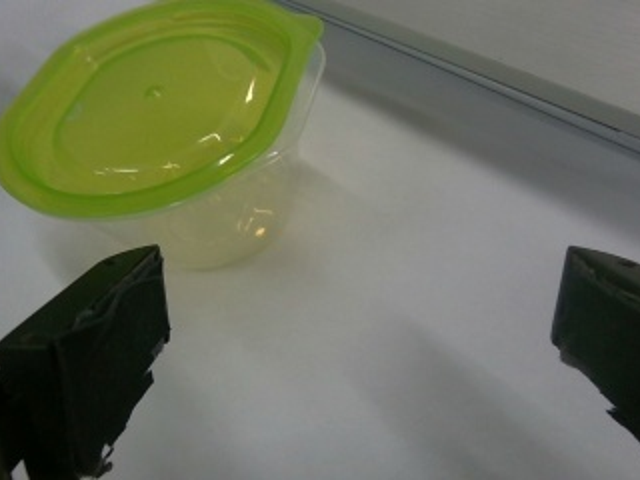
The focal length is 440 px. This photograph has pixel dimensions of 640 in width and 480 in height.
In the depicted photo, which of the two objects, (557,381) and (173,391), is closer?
(557,381)

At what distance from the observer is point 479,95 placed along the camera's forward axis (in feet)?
0.66

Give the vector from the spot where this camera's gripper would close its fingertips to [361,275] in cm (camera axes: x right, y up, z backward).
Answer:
(0.6, -0.7, -5.1)

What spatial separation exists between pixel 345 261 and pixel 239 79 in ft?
0.25

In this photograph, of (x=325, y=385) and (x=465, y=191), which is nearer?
(x=325, y=385)

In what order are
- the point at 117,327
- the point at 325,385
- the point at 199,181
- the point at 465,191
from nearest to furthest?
the point at 117,327 < the point at 199,181 < the point at 325,385 < the point at 465,191

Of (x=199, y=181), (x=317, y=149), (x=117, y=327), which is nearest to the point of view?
(x=117, y=327)

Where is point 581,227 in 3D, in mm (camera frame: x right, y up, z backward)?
(95, 5, -157)

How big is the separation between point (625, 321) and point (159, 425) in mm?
139

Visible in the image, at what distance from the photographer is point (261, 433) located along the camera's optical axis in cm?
14.0

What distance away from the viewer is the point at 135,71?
15.8 centimetres

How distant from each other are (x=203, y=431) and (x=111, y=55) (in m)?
0.14

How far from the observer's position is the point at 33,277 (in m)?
0.19

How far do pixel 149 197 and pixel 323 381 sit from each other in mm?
80

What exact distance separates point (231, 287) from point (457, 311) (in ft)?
0.28

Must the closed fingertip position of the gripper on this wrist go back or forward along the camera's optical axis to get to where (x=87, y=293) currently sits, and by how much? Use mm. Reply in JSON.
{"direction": "back", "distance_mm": 40}

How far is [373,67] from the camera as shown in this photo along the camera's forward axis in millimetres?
225

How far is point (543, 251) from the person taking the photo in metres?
0.15

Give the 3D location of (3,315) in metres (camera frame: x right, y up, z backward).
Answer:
(-0.133, -0.032, -0.182)

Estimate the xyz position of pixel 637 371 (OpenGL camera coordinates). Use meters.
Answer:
(0.051, -0.021, -0.070)

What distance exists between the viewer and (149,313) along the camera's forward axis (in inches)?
3.25

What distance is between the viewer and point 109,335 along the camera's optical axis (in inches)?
2.74

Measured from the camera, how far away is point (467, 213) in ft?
0.56

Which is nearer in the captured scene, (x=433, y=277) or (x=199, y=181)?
(x=199, y=181)

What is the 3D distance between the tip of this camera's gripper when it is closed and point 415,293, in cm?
5.1

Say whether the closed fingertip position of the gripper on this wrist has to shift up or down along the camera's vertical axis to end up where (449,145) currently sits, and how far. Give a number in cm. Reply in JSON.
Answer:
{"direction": "up", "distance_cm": 4.8}

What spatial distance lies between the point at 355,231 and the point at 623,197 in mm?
101
